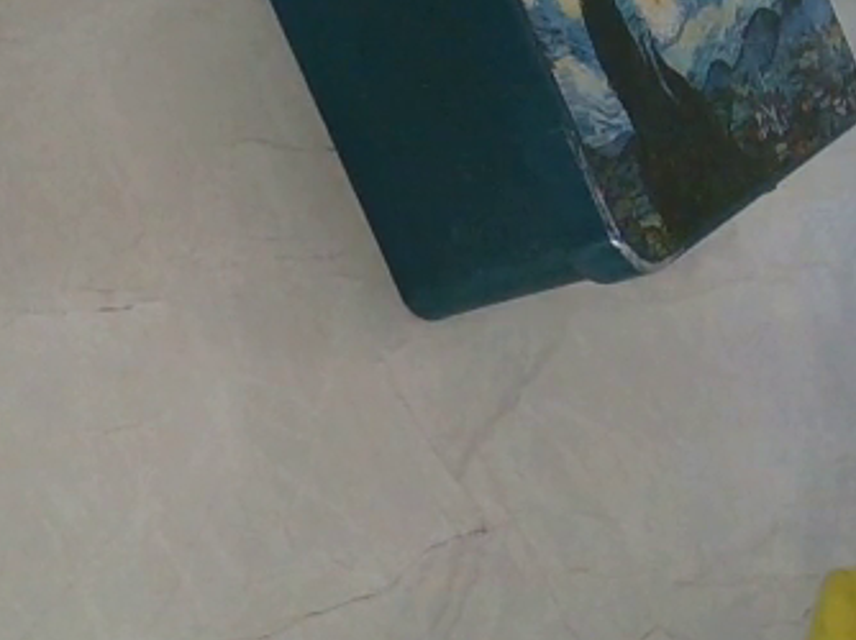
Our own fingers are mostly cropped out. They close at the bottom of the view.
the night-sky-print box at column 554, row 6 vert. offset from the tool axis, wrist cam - Up: 2 centimetres.
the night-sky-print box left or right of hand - Right.
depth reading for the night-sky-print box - 24 centimetres.
